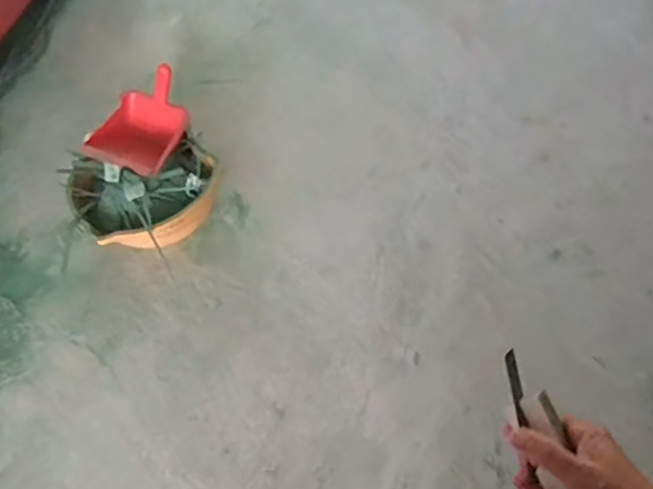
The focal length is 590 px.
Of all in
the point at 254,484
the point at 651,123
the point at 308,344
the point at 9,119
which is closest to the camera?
the point at 254,484

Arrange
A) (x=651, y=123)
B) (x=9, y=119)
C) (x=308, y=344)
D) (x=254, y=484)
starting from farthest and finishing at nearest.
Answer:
(x=9, y=119) → (x=651, y=123) → (x=308, y=344) → (x=254, y=484)

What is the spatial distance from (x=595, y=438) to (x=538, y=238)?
1.231 meters

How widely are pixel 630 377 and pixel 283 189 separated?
1071 millimetres

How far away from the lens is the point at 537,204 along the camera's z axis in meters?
1.648

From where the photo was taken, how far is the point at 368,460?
4.391 feet

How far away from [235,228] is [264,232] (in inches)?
3.37

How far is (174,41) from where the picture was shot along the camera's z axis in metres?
2.130

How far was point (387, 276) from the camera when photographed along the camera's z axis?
1577 millimetres

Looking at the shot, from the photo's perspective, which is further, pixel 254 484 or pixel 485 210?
pixel 485 210

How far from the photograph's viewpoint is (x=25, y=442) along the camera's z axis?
142.4 centimetres

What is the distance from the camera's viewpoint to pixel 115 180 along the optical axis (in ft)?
5.285

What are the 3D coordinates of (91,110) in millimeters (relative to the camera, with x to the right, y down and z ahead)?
(-817, -467, 2064)

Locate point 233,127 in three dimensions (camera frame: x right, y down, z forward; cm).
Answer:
(-31.4, -39.4, 198.9)

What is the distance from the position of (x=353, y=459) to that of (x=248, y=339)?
16.34 inches

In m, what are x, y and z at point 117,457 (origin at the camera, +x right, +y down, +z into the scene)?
(-0.496, 0.504, 1.395)

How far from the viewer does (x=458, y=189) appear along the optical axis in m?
1.718

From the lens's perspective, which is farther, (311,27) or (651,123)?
(311,27)

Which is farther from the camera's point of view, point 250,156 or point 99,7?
point 99,7

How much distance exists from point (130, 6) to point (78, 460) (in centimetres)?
161.0

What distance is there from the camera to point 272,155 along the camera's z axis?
6.271ft

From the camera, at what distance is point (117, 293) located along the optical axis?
165.9cm

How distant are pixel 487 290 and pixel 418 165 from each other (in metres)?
0.437
